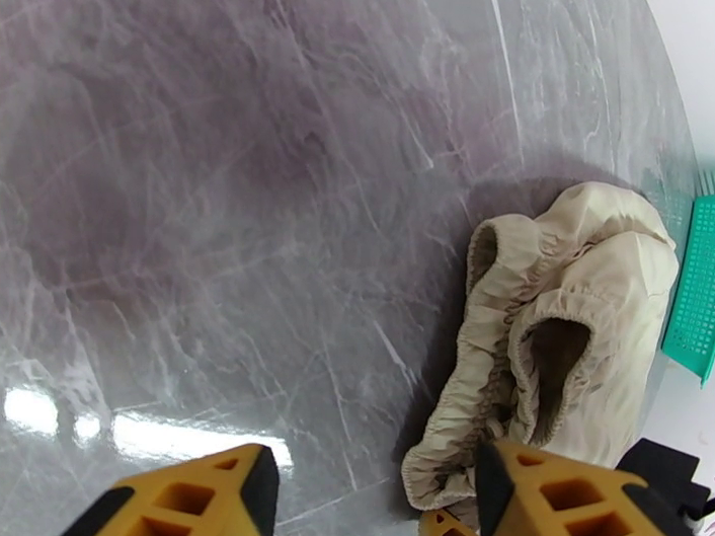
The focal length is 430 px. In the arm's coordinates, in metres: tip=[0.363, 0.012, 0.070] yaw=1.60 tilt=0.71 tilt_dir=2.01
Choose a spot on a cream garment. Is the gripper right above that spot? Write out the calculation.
Cream garment: pixel (582, 304)
Spot straight below the gripper: (269, 361)
Error right in the picture ≈ 0.109 m
Error up in the picture ≈ 0.012 m
Picture right, in the arm's axes = (cos(yaw), sin(yaw)) = (cos(1.60), sin(1.60)) = (-0.029, 1.000)
Picture up, in the arm's axes = (-sin(yaw), cos(yaw)) = (-1.000, -0.029)
Move = error right * picture right + error up * picture up = 0.109 * (-0.029, 1.000) + 0.012 * (-1.000, -0.029) = (-0.015, 0.109) m
Goal = tip + move = (0.363, 0.012) + (-0.015, 0.109) = (0.348, 0.121) m
Length of the move = sqrt((-0.015)^2 + 0.109^2) = 0.110 m
Lined up (within 0.02 m)? 0.110 >= 0.02, so no
